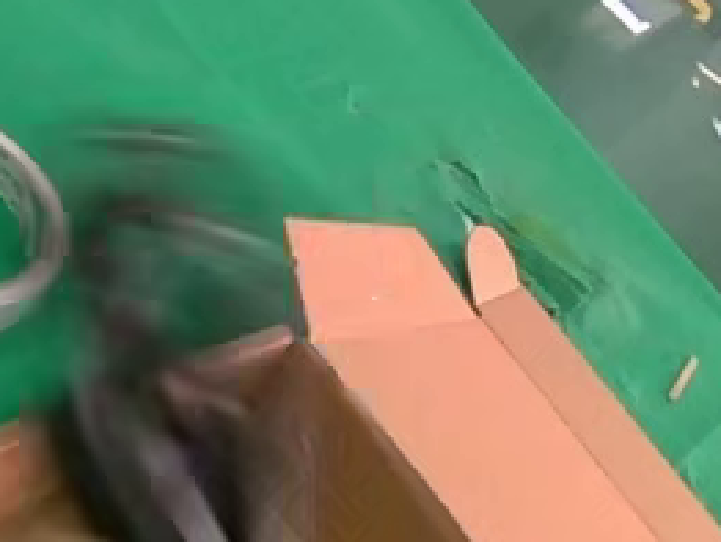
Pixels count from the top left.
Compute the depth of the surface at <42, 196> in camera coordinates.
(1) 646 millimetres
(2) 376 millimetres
2
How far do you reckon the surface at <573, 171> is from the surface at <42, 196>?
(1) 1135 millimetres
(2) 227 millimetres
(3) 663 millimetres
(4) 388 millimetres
4
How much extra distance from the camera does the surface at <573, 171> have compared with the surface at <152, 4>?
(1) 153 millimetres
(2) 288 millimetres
1
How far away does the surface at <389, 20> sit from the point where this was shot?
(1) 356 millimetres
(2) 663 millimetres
2
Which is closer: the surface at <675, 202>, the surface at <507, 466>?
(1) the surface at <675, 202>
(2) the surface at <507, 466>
2
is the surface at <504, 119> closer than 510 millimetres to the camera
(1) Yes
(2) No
2
